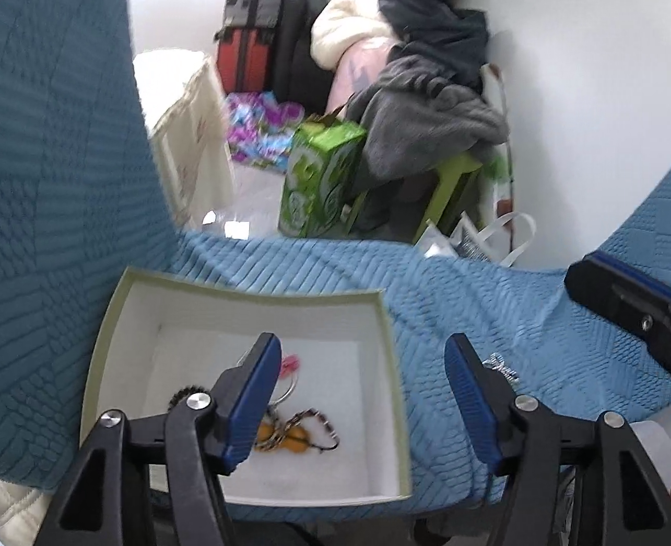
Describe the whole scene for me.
A shallow, open box holding a few bracelet-like items sits on a blue quilted cover, with black and blue gripper fingers in the foreground. Behind it is a cluttered corner of a room with a green carton, a pile of clothes or fabric, a patterned purple and blue bag or cloth, and luggage. The wall on the right is plain and white.
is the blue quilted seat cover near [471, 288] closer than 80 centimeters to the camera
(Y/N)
Y
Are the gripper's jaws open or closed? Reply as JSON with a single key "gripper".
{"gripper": "open"}
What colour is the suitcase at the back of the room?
Red and black
